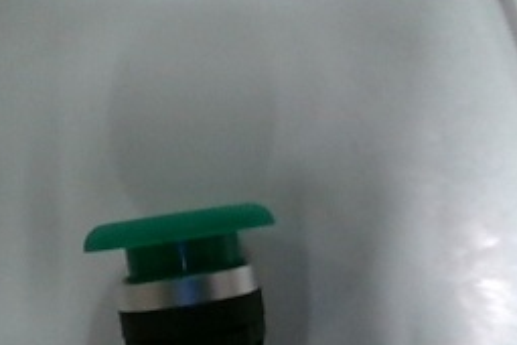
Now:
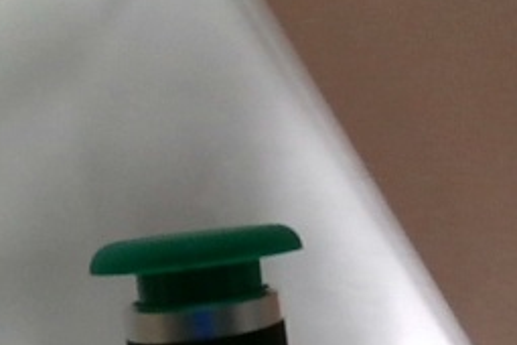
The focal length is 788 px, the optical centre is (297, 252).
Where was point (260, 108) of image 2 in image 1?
out of view
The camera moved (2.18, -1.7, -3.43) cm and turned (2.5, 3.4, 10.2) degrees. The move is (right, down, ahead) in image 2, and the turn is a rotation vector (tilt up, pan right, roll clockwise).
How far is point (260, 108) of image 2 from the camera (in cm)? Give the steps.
In image 1: out of view, so can't triangulate
Depth by eye ≈ 21.2 cm
